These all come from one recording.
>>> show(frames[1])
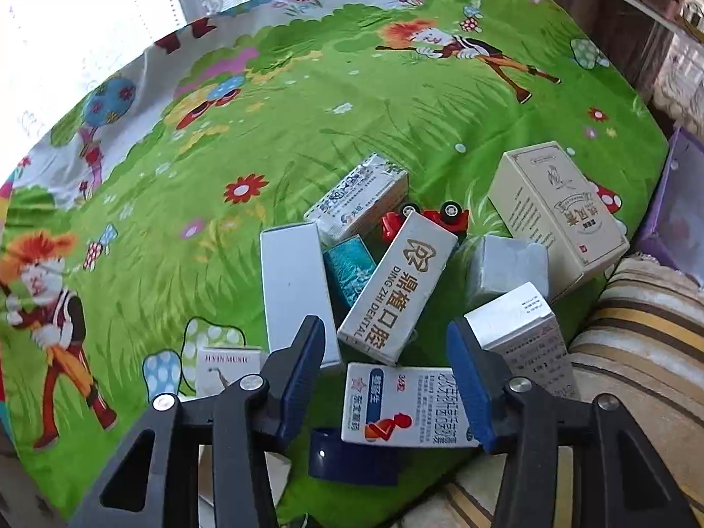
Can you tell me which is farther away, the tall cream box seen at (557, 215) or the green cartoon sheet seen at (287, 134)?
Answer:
green cartoon sheet
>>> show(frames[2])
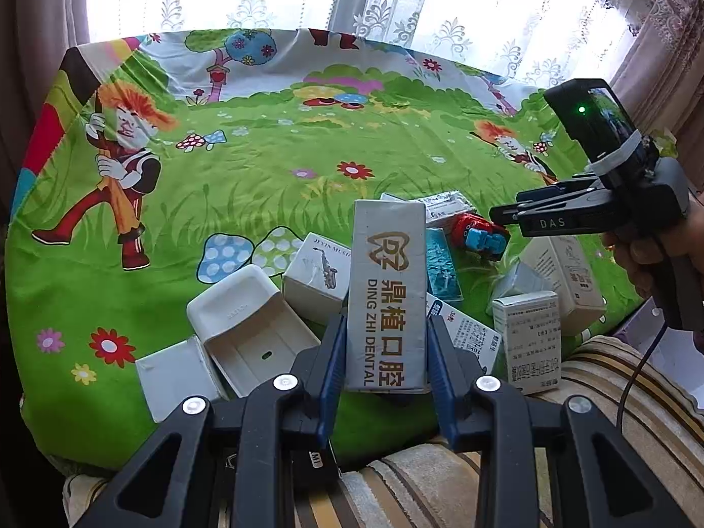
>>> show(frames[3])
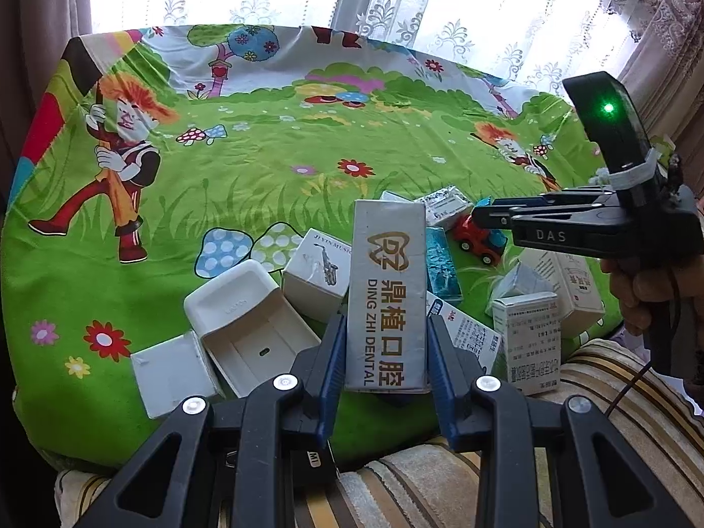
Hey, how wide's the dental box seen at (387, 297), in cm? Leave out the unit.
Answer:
2.9
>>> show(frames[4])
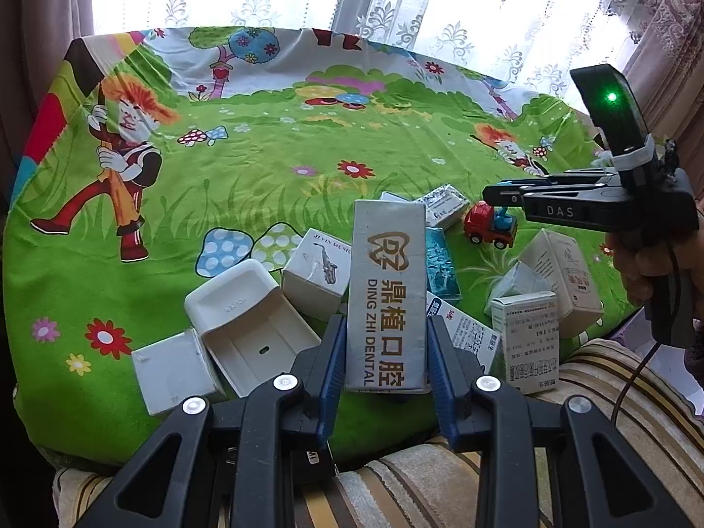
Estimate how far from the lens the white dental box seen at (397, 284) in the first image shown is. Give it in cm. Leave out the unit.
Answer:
15.3
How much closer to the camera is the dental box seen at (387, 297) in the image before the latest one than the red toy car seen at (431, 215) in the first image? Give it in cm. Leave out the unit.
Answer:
7.0
